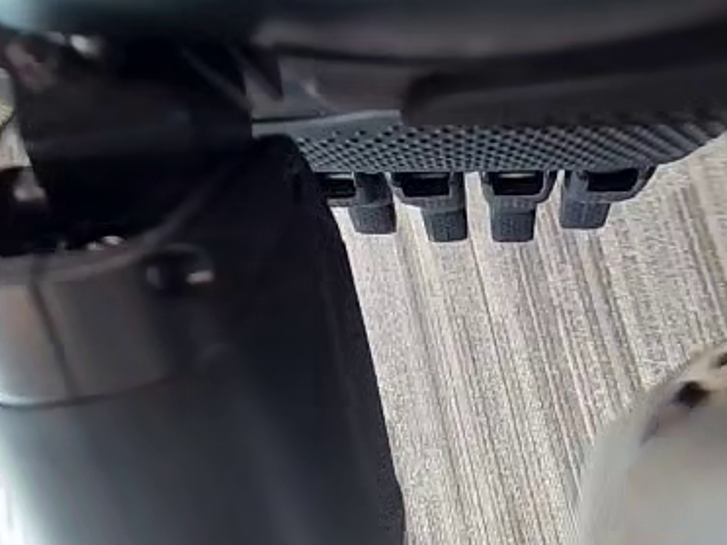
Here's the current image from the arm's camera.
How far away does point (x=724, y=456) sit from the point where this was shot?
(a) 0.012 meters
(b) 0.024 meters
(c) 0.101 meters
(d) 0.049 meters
(c)

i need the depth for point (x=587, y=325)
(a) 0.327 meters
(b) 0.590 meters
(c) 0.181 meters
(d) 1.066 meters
(b)

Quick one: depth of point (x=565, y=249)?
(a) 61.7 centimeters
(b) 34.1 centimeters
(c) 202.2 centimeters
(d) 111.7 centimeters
(a)

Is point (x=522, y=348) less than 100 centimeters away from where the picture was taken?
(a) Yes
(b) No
(a)

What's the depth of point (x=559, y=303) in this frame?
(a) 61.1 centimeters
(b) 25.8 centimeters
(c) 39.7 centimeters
(a)

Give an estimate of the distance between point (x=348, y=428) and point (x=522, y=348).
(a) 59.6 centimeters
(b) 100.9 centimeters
(a)

